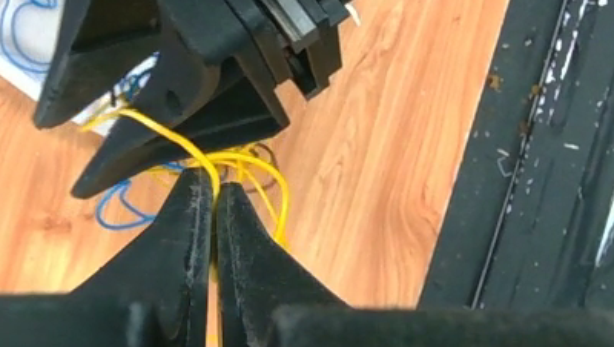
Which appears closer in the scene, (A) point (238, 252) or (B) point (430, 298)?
(A) point (238, 252)

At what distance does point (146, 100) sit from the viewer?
0.620 ft

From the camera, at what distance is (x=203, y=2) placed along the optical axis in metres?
0.142

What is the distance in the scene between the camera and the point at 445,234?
49.6 centimetres

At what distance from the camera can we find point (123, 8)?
7.64 inches

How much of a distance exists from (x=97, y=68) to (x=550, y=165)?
36.0 cm

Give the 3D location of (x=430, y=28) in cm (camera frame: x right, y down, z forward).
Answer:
(8.9, -10.7, 49.4)

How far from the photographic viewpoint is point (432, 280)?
0.496 metres

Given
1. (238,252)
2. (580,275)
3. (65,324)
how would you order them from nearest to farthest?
(65,324) → (238,252) → (580,275)

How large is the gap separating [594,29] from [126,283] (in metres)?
0.471

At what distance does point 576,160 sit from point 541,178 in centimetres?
2.6

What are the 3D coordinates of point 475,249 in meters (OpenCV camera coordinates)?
(0.116, 0.052, 0.493)

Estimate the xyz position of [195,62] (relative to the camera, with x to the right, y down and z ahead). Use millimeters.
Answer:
(-28, -28, 163)

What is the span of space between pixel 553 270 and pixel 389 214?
0.114m

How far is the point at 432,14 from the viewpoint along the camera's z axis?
0.494 m

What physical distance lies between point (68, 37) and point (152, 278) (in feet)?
0.438

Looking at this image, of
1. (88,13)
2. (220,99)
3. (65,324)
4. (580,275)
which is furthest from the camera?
(580,275)

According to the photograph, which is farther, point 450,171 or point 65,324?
point 450,171

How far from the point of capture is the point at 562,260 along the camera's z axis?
0.481 m

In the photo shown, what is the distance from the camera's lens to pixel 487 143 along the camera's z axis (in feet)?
1.617

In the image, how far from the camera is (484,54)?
48.9cm

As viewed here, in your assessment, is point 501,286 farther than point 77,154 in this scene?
No

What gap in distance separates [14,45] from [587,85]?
1.453 feet
